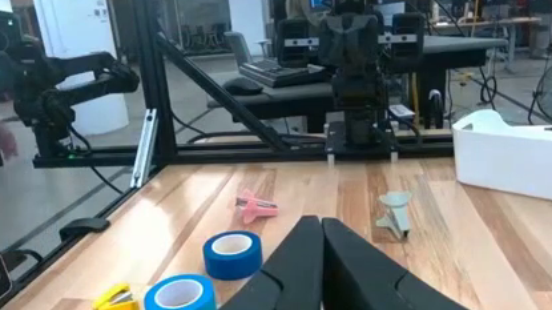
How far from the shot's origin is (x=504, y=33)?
454.8cm

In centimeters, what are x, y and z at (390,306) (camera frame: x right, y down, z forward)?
(1.7, 2.2, 6.3)

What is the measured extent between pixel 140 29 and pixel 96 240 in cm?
38.1

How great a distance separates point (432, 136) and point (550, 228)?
33.0 centimetres

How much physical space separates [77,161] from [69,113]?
3.83 inches

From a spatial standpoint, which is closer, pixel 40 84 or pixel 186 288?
pixel 186 288

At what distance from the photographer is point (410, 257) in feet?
1.48

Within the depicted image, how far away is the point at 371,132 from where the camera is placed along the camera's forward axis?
0.76 meters

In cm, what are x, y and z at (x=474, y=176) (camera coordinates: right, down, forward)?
(27.8, 3.0, 60.3)

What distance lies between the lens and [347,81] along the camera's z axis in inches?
27.91

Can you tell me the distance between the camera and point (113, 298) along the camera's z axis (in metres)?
0.40

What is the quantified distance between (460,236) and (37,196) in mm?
3194

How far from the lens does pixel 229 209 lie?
0.60 m

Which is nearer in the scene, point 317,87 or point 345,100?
point 345,100

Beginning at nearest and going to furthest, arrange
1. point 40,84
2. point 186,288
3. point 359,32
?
1. point 186,288
2. point 359,32
3. point 40,84

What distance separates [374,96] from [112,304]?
0.51 meters

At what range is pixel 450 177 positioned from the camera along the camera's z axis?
643 mm

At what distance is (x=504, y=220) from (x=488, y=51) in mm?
802

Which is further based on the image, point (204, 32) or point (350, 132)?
point (204, 32)

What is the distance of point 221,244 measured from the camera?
1.532 ft

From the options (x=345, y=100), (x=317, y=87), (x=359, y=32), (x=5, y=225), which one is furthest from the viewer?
(x=5, y=225)

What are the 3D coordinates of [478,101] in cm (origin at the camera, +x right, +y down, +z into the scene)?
(199.8, -52.5, 426.0)

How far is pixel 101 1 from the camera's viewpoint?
3.39 metres
